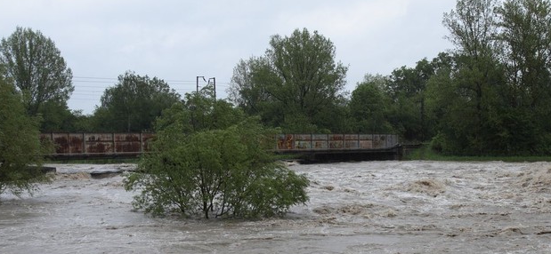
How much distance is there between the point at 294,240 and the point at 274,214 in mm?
3834

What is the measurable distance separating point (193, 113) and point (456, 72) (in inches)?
1850

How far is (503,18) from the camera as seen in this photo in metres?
57.5

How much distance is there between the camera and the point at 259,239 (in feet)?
41.3

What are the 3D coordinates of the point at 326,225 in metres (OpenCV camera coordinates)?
(1.39, 2.69, 14.79)

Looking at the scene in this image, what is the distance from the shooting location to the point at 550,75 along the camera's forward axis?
58428mm

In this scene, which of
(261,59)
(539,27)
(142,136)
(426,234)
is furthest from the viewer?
(261,59)

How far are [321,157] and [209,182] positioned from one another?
45.7 meters

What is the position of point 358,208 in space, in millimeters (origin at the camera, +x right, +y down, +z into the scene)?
(2798, 2753, 18272)

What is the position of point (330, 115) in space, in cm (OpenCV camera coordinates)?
(771, -167, 7583)

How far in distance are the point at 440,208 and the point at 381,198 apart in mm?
3305

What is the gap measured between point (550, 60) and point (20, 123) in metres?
54.4

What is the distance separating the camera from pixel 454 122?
2291 inches

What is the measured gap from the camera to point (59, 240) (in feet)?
42.7

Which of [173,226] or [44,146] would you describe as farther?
[44,146]

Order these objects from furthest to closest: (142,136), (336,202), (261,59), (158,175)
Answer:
(261,59) → (142,136) → (336,202) → (158,175)

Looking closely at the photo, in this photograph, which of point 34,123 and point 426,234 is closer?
point 426,234

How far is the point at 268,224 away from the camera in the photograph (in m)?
14.8

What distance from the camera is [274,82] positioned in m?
74.1

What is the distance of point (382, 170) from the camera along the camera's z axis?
40.4 m

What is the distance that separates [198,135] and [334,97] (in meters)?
61.4

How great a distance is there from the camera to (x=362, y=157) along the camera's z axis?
65.2m

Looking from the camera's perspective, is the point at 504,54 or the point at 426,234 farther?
the point at 504,54
